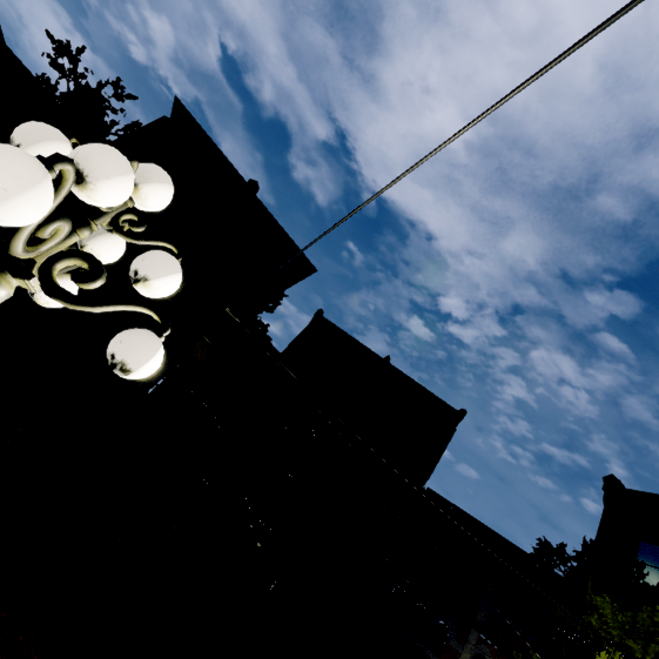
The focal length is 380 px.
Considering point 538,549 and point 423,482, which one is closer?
point 538,549

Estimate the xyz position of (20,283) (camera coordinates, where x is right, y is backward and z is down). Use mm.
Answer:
(-1377, -1599, -208)

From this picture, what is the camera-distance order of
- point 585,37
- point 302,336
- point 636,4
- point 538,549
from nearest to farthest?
point 636,4
point 585,37
point 538,549
point 302,336

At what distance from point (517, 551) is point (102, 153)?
21.4 meters

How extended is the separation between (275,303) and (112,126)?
356 inches

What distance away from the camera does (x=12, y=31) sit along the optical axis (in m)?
68.3

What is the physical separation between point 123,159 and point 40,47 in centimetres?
10636

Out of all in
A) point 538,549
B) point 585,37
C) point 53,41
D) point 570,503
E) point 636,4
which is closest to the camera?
point 636,4

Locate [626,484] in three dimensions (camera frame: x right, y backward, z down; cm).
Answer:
(6115, -8229, 3169)

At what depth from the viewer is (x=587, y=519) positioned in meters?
81.7

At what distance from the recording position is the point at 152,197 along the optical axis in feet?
6.12

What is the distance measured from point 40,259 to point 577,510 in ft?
340

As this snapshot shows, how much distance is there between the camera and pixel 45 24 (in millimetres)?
70341

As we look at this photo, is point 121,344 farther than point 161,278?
No

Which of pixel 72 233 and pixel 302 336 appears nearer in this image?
pixel 72 233

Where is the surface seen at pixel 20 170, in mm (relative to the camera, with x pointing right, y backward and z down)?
(-912, -1046, -470)

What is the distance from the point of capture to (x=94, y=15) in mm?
73402

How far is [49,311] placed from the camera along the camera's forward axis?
15.2 m

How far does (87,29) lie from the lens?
73511 millimetres

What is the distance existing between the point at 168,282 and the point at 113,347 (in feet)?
1.30

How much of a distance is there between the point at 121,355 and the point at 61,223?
2.00ft

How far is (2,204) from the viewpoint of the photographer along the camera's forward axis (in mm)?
1041

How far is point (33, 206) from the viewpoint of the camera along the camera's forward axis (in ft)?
3.60
